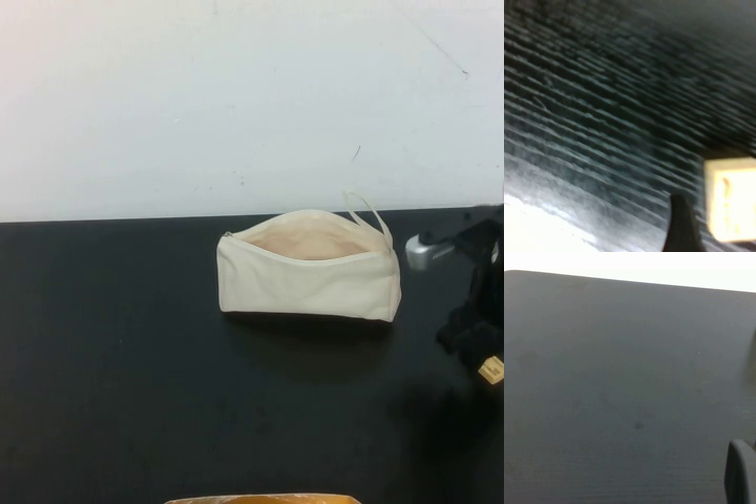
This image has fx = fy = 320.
The eraser located at 736,199 is at a depth of 13.7 centimetres.
The point at 750,227 is at a depth of 14.0 centimetres.
The point at 613,177 is at a depth of 14.9 centimetres.
The point at 668,149 is at a depth of 14.8 centimetres.
